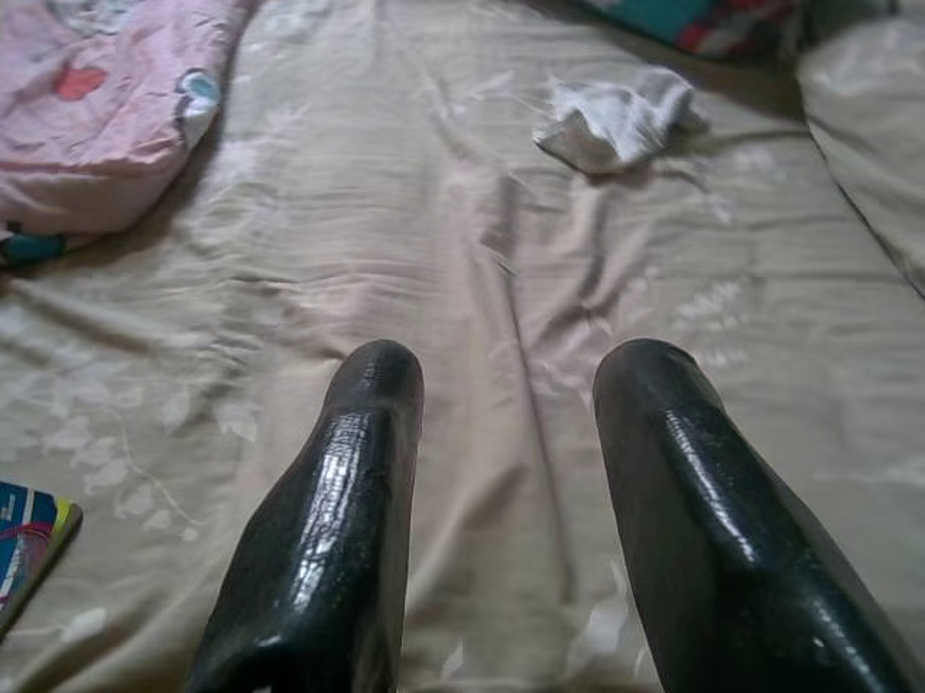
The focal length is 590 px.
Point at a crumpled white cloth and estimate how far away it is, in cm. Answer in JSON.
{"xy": [616, 119], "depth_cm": 59.2}
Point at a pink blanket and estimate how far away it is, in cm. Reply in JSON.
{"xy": [101, 101], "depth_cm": 60.2}
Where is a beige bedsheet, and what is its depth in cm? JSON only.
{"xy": [432, 246], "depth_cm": 49.1}
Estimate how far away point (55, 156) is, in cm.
51.7
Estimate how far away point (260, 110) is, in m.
0.61
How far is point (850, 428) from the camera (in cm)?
38.8
